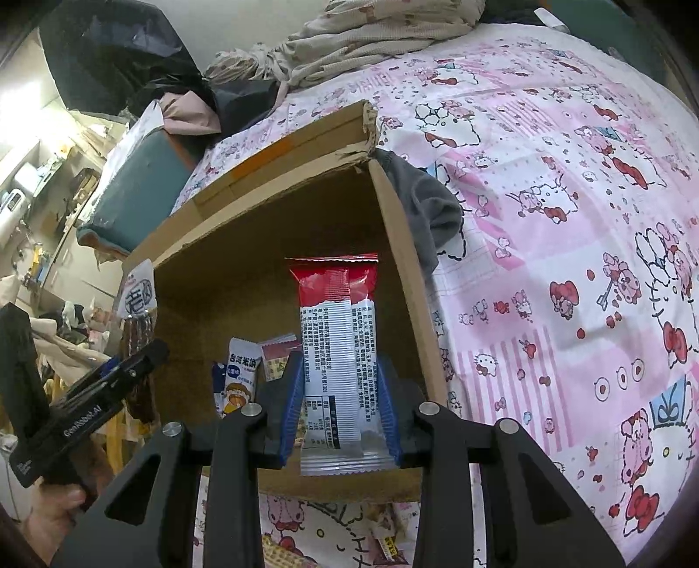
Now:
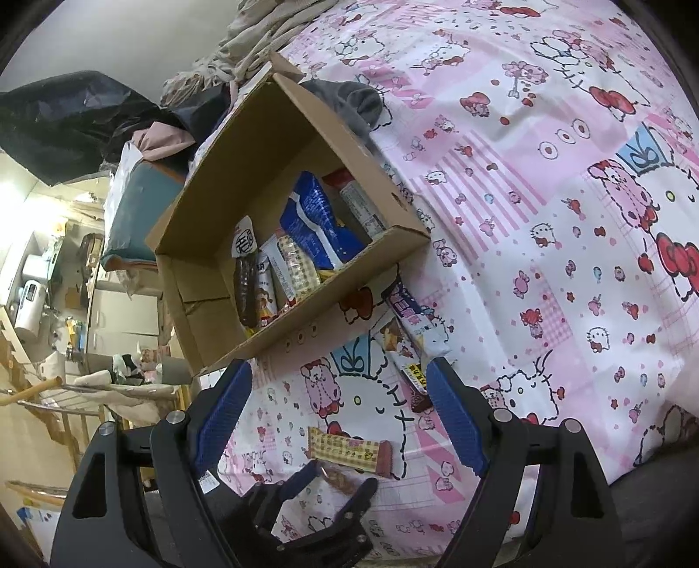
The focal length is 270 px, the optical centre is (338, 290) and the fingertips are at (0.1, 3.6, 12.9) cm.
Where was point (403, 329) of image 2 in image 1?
[392, 509]
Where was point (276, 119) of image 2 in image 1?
[342, 198]
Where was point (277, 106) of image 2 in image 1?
[352, 190]
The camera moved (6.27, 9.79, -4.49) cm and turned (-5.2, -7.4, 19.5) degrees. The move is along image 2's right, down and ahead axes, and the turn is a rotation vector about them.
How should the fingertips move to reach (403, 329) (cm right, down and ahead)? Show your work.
Match in image 1: (392, 509)
Lens distortion: too large to triangulate
Depth by eye ≈ 20.3 cm
Right of the camera ≈ 5.1 cm
Down from the camera ≈ 3.0 cm
Offset = (right, down, depth) - fingertips = (5.1, 3.0, 20.3) - (0.1, 3.6, 12.9) = (5.0, -0.6, 7.4) cm
Between the fingers? no
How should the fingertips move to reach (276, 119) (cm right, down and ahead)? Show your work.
Match in image 1: (342, 198)
Lens distortion: too large to triangulate
Depth by eye ≈ 22.4 cm
Right of the camera ≈ -6.1 cm
Down from the camera ≈ -17.0 cm
Offset = (right, down, depth) - fingertips = (-6.1, -17.0, 22.4) - (0.1, 3.6, 12.9) = (-6.2, -20.6, 9.5) cm
Between the fingers? no
